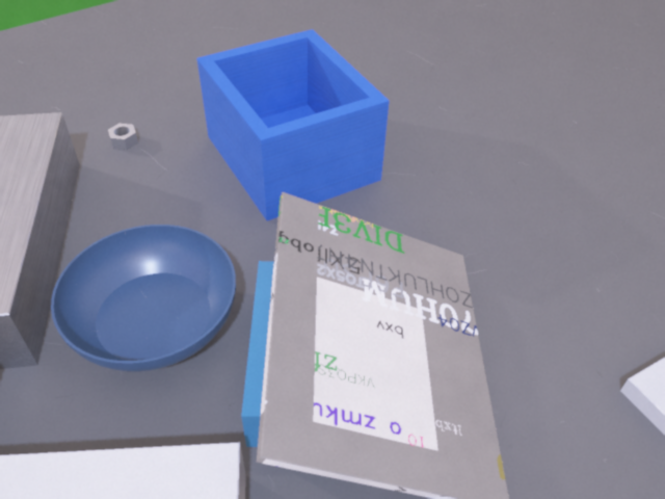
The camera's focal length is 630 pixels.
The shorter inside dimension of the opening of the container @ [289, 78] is 6.3 centimetres.
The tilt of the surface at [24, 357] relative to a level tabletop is 90 degrees.
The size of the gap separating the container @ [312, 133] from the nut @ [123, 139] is 4.5 centimetres.
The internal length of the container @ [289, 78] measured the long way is 7.6 centimetres.
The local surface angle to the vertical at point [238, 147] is 0 degrees.
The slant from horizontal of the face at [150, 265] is 40 degrees.
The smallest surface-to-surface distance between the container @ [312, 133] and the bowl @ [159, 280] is 4.8 centimetres.
